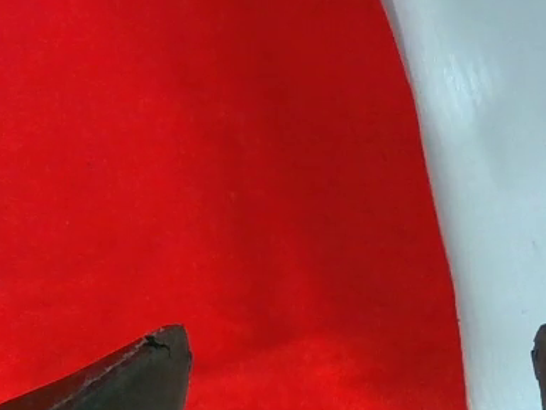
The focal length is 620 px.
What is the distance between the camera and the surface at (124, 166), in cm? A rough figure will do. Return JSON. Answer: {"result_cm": 22}
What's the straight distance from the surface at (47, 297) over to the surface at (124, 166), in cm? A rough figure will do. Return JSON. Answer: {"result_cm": 7}
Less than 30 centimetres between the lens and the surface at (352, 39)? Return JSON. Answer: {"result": true}
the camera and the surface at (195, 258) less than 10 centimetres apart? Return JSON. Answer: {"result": false}
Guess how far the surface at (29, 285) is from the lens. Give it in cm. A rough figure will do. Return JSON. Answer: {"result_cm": 25}
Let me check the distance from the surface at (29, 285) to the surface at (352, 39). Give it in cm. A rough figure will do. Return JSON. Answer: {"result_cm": 16}
